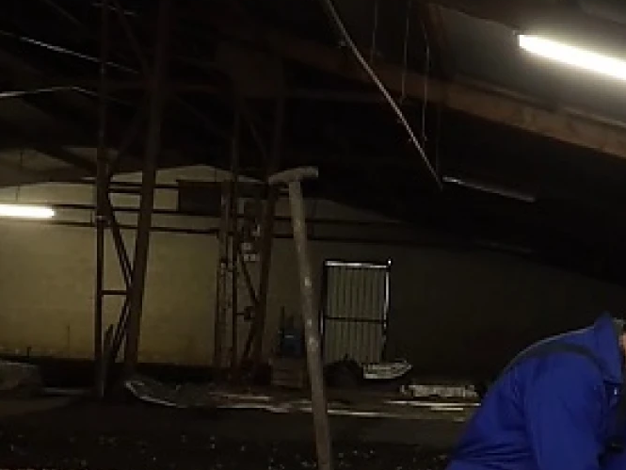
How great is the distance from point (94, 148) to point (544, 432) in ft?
61.0

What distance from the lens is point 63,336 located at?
22.8 m

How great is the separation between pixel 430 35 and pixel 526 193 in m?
6.36

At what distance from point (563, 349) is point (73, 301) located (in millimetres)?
19899

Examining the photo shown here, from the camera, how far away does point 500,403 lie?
157 inches

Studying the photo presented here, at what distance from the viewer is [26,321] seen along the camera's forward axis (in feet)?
75.3

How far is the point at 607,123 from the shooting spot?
1175 centimetres

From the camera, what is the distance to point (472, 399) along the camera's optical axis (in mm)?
12929

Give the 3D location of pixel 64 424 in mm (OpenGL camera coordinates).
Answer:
(-1543, -1203, -7437)

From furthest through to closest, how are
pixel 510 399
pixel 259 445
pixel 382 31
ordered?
pixel 382 31, pixel 259 445, pixel 510 399

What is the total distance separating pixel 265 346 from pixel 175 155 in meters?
4.03

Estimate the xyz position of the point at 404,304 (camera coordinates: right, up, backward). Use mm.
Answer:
(1845, -1401, -22882)

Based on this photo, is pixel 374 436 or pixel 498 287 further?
pixel 498 287

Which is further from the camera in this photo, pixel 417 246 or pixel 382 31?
pixel 417 246

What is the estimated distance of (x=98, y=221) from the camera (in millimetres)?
11664

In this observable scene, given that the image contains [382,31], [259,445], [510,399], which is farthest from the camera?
[382,31]

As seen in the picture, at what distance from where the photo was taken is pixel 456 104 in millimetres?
12093

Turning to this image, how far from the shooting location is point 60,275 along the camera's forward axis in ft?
75.3

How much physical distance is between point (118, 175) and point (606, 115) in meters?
13.2

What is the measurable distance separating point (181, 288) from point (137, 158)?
2.68 meters

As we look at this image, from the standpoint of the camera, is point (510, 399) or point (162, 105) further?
point (162, 105)

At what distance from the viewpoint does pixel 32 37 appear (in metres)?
14.4

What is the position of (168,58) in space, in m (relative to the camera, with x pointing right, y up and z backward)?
(-1.37, 1.71, -11.71)
